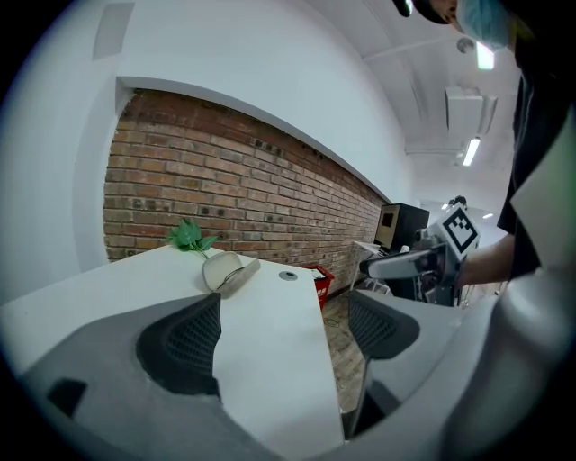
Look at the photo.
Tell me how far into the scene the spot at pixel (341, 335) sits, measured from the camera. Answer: 100 centimetres.
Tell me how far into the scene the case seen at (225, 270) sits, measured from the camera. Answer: 35 centimetres.
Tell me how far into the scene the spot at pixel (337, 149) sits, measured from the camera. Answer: 87 centimetres.
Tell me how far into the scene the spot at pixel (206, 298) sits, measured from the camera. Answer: 7 centimetres.
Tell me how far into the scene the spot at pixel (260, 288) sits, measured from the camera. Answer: 36 centimetres.
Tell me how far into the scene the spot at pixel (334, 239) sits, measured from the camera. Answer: 130 centimetres.
